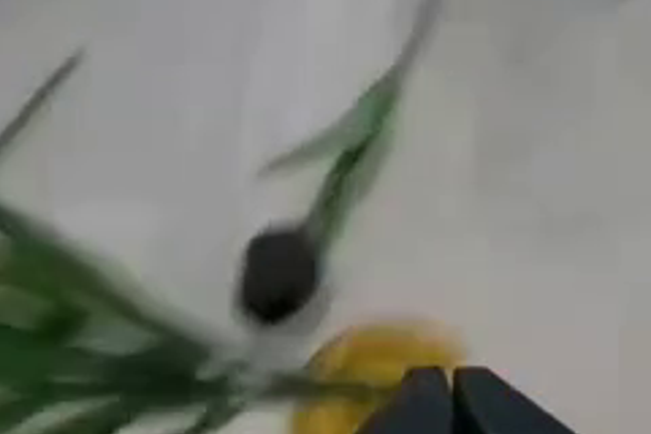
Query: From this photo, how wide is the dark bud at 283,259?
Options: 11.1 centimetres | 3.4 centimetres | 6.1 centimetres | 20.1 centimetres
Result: 3.4 centimetres
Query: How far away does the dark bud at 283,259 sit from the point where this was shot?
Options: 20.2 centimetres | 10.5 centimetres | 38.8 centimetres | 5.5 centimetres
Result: 38.8 centimetres
